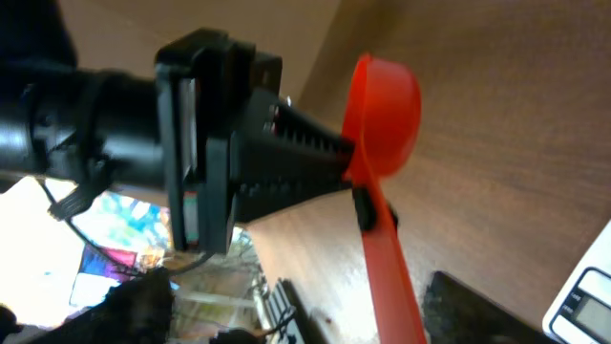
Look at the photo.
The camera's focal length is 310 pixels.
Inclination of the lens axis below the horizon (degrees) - 26°
